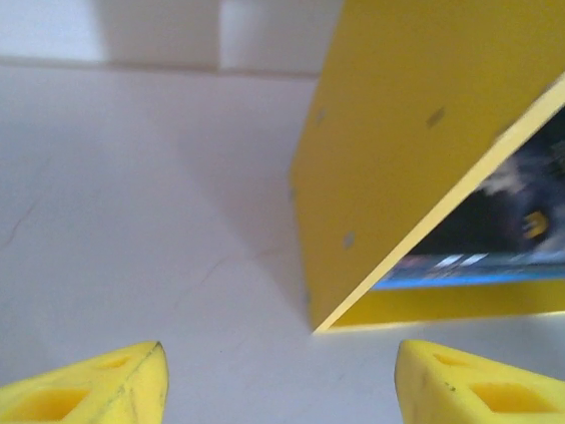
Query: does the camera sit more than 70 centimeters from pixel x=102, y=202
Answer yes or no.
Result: No.
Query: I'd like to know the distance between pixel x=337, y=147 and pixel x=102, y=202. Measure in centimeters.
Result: 26.9
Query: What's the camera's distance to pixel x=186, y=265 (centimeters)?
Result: 41.3
